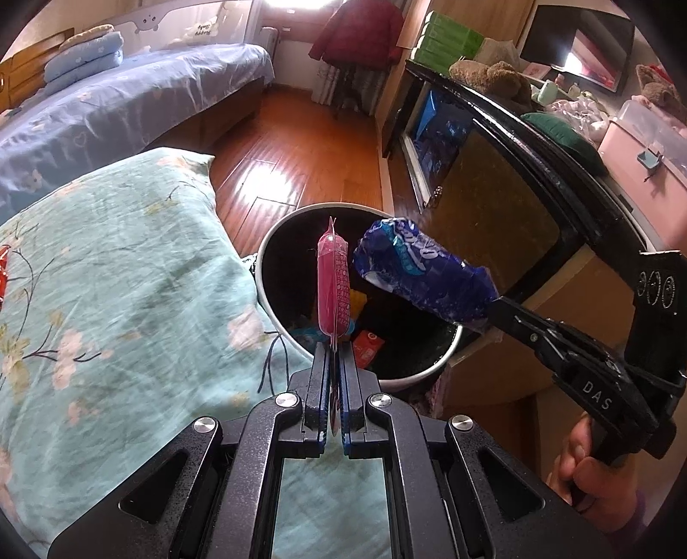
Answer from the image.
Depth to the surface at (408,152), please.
About 0.893 m.
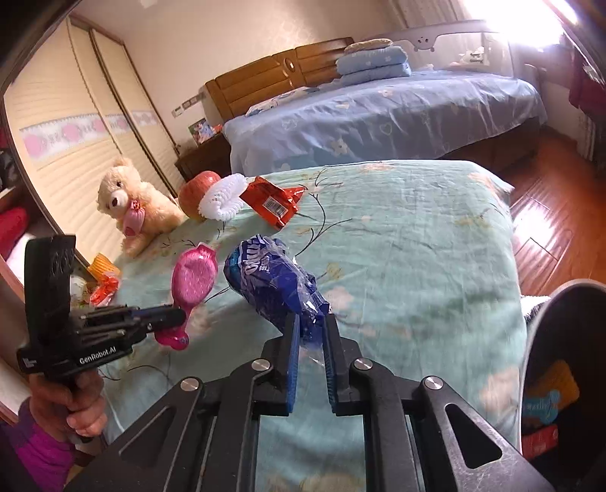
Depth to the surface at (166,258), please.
About 0.353 m.
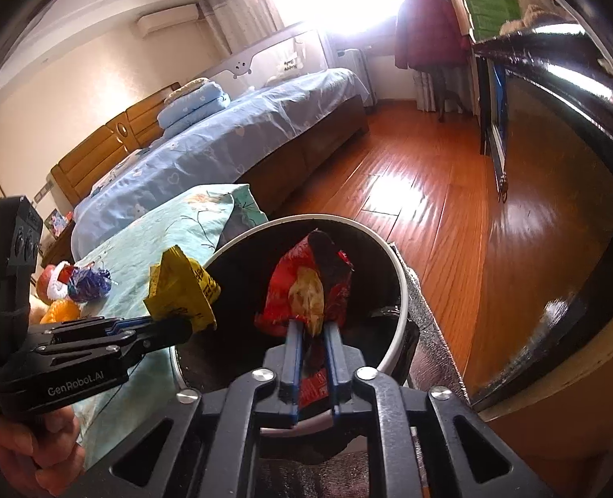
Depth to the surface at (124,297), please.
About 0.220 m.
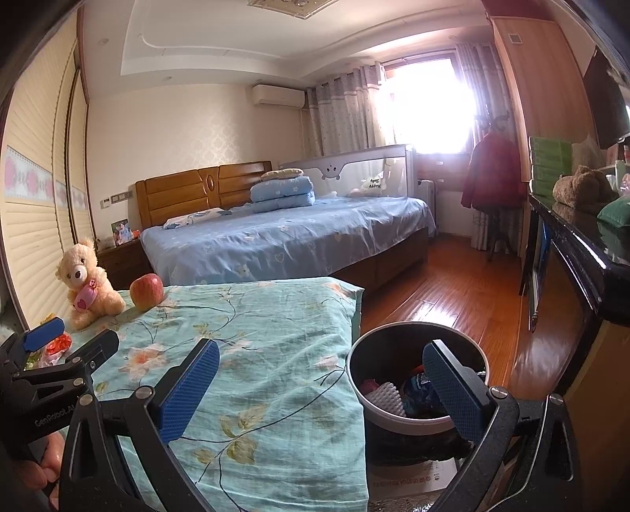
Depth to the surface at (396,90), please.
About 2.247 m.
